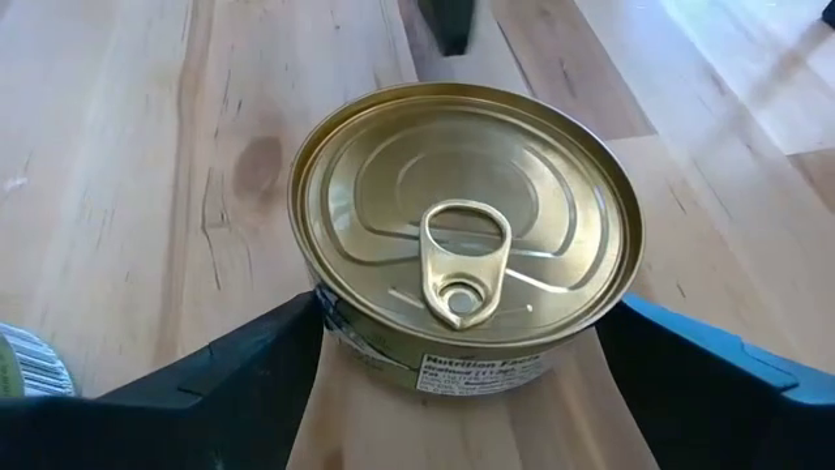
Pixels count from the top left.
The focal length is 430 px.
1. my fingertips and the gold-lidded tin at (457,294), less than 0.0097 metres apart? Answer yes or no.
No.
